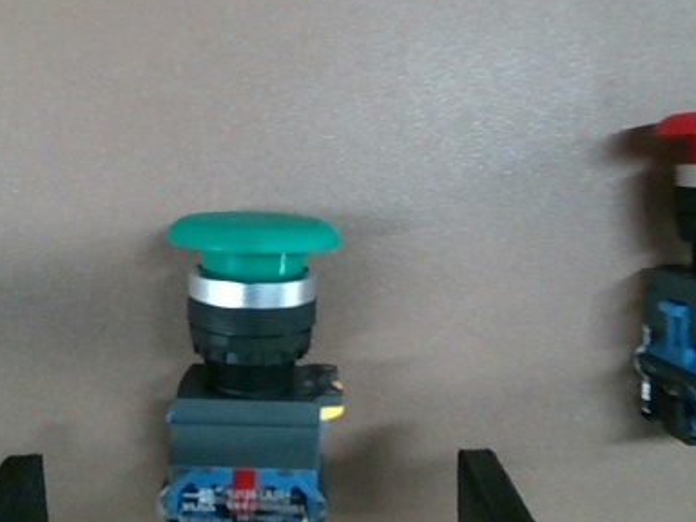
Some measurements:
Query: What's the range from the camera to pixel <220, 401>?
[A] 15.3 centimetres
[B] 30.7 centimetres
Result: [A] 15.3 centimetres
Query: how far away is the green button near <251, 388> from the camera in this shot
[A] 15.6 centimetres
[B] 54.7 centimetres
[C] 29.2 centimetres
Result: [A] 15.6 centimetres
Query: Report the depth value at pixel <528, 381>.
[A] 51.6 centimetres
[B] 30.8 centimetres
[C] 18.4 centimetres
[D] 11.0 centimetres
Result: [C] 18.4 centimetres
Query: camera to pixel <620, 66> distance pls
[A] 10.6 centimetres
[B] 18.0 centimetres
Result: [B] 18.0 centimetres
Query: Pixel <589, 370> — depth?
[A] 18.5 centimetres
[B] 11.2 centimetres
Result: [A] 18.5 centimetres
